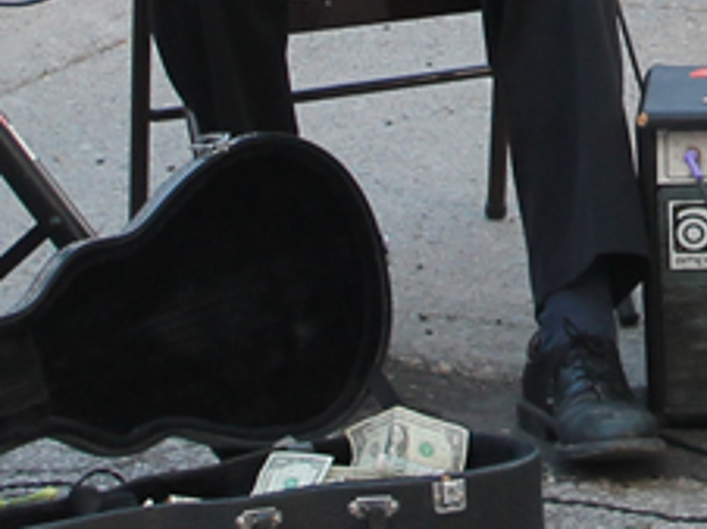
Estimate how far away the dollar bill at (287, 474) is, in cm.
525.0
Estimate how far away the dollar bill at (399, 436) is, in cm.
534.0
